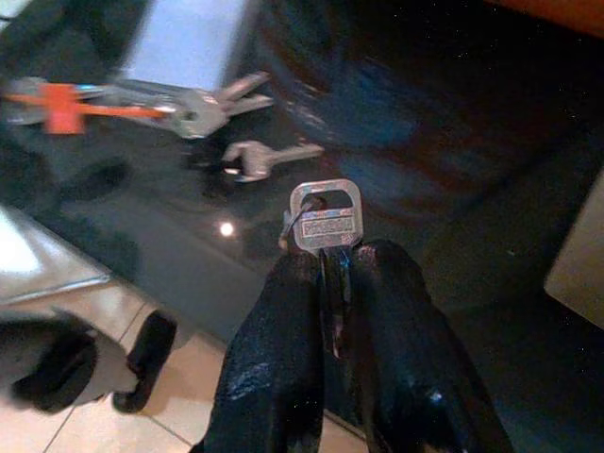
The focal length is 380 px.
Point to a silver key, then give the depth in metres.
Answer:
[326,220], 0.099 metres

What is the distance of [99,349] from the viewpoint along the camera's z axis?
0.462 metres

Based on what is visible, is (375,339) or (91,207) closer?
(375,339)

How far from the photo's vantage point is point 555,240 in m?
0.168

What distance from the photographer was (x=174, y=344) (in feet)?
2.328

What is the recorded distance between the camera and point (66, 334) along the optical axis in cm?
44.1

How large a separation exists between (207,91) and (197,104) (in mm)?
11

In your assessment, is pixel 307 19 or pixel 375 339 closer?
pixel 375 339

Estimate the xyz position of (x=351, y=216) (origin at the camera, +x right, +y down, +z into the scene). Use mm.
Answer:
(13, -2, 100)

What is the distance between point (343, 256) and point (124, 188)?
13.0cm

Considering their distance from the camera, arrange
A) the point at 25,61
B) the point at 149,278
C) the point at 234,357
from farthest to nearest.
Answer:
the point at 25,61 > the point at 149,278 > the point at 234,357

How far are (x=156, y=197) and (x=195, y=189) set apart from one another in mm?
19

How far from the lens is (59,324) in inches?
17.47

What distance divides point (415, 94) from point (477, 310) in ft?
0.354

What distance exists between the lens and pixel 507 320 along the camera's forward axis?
159 mm

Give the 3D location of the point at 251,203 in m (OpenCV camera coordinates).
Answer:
(-0.023, -0.009, 0.177)

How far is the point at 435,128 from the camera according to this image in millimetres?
187

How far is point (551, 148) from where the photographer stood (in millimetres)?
181
